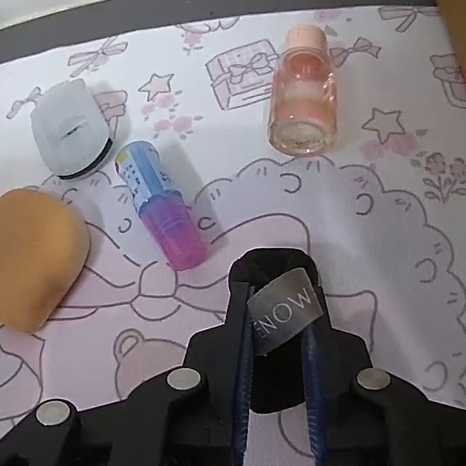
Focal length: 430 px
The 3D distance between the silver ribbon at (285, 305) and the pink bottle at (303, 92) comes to 9.8 centimeters.
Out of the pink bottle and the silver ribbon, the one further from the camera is the pink bottle.
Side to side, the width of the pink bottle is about 2.8 centimeters.
